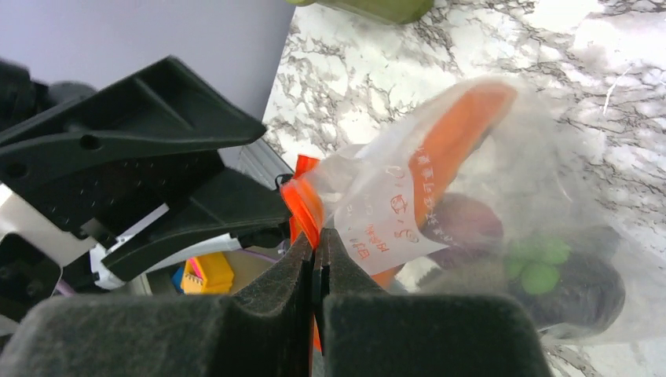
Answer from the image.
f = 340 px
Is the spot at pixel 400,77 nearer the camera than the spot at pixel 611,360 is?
no

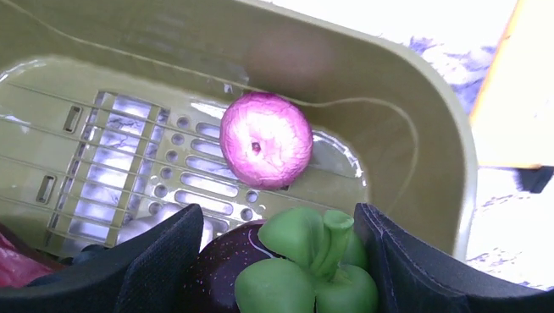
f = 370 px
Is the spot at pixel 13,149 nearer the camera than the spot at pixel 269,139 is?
no

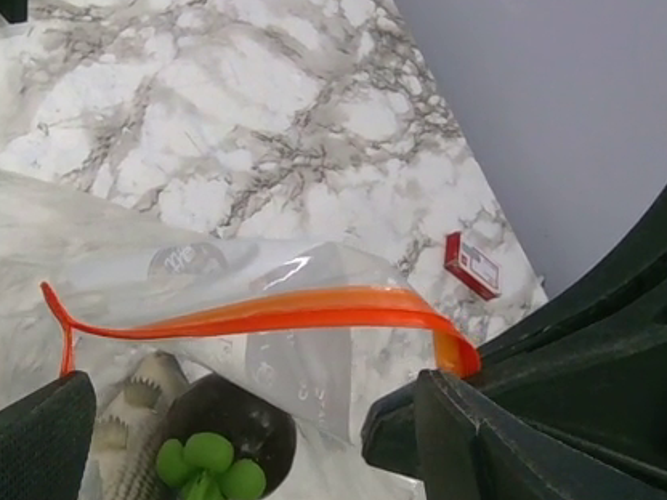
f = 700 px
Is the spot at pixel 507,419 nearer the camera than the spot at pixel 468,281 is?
yes

